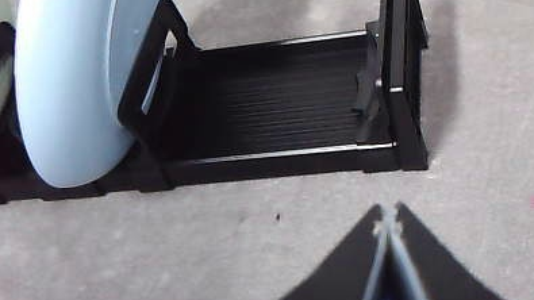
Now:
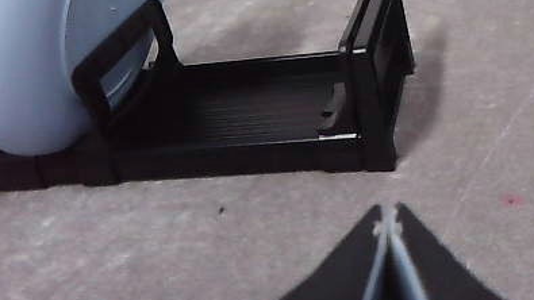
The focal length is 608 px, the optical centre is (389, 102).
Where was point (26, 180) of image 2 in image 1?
[84, 191]
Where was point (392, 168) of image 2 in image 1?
[425, 166]
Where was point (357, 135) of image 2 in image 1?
[393, 144]
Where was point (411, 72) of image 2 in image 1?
[426, 46]
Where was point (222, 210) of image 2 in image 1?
[278, 217]
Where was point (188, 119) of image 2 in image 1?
[220, 112]
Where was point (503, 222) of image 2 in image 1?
[533, 226]
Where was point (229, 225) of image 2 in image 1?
[289, 233]
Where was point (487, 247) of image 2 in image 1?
[521, 253]
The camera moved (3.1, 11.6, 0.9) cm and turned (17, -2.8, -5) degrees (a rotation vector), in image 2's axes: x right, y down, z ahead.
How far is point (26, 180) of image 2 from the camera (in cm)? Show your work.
In image 1: (84, 191)
Lens distortion: small
Corrected for the turn = (84, 191) rotated by (-17, 2.8, 5) degrees = (81, 356)
Disparity in y = 356 - 180 = 176 px
Pixels from centre = 356 - 102 = 254 px
Depth = (focal length * move down - pixels from centre * move ahead) / disparity = (608 * 11.6 - 254 * 0.9) / 176 = (7052.8 - 228.6) / 176 = 6824.2 / 176 = 38.8 cm
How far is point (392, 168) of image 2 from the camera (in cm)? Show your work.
In image 1: (425, 166)
Lens distortion: small
Corrected for the turn = (425, 166) rotated by (-17, 2.8, 5) degrees = (445, 365)
Disparity in y = 365 - 168 = 197 px
Pixels from centre = 365 - 102 = 263 px
Depth = (focal length * move down - pixels from centre * move ahead) / disparity = (608 * 11.6 - 263 * 0.9) / 197 = (7052.8 - 236.7) / 197 = 6816.1 / 197 = 34.6 cm
